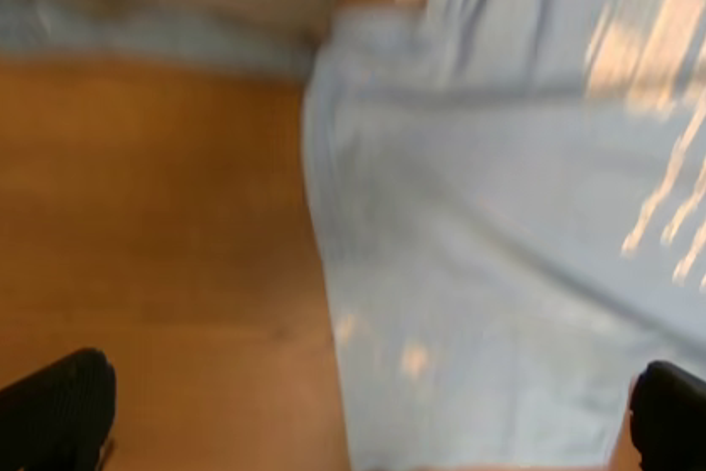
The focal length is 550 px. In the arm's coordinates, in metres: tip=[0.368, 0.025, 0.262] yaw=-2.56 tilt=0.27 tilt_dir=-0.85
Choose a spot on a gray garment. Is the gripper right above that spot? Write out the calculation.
Gray garment: at (608, 142)
Where the gripper would land: (391, 163)
Offset right in the picture ≈ 0.137 m
Offset up in the picture ≈ 0.015 m
Picture right, in the arm's axes = (cos(yaw), sin(yaw)) = (cos(-2.56), sin(-2.56)) = (-0.836, -0.549)
Picture up, in the arm's axes = (-sin(yaw), cos(yaw)) = (0.549, -0.836)
Move = offset right × picture right + offset up × picture up = 0.137 × (-0.836, -0.549) + 0.015 × (0.549, -0.836) = (-0.106, -0.088) m
Goal = tip + move = (0.368, 0.025) + (-0.106, -0.088) = (0.262, -0.063) m
Distance to move = √((-0.106)² + (-0.088)²) = 0.138 m
Lined up (within 0.02 m)? 0.138 ≥ 0.02, so no
